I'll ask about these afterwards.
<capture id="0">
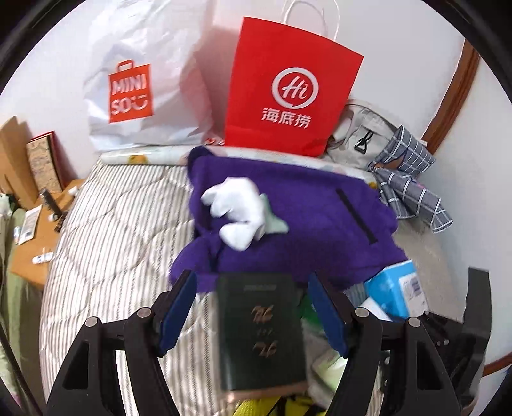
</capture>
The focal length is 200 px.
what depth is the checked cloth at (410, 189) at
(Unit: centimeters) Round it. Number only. 32
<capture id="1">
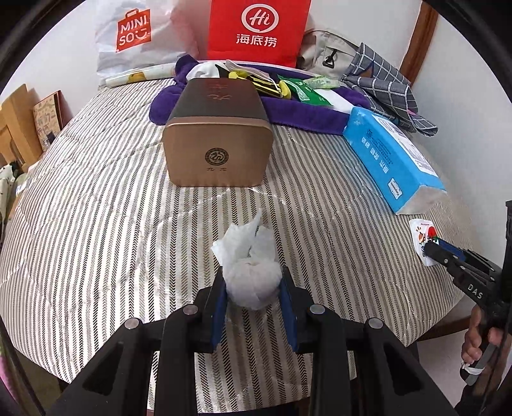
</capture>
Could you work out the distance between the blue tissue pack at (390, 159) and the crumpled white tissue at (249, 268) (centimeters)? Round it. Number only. 21
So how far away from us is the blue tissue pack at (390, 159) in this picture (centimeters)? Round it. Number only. 18
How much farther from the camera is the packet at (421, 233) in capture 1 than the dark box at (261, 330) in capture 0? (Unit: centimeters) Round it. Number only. 4
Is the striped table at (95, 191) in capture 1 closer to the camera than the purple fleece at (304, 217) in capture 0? yes
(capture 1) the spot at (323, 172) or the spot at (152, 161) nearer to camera spot at (152, 161)
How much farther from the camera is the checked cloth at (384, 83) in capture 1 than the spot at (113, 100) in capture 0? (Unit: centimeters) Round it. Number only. 7
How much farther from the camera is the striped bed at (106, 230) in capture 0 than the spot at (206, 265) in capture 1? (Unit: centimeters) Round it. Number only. 10
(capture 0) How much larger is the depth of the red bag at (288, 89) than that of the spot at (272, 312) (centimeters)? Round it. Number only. 13
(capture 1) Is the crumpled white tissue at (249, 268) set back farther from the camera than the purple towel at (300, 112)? no
